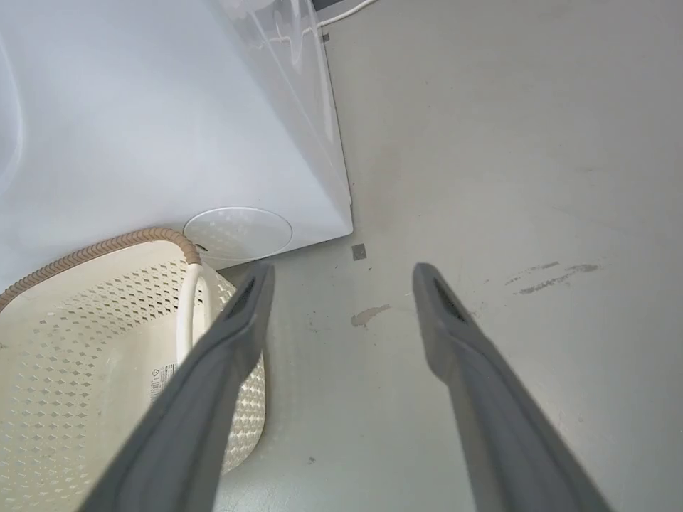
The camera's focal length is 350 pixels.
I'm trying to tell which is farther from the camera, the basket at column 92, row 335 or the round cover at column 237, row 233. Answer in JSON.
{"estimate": "basket"}
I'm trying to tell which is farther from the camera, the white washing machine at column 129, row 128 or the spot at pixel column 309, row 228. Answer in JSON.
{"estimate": "spot at pixel column 309, row 228"}
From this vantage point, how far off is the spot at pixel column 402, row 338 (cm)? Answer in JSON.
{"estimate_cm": 37.1}
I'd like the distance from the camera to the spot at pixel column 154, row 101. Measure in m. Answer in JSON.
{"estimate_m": 0.215}
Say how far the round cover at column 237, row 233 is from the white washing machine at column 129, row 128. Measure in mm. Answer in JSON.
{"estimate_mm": 152}
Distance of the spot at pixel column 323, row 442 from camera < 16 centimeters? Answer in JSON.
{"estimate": false}
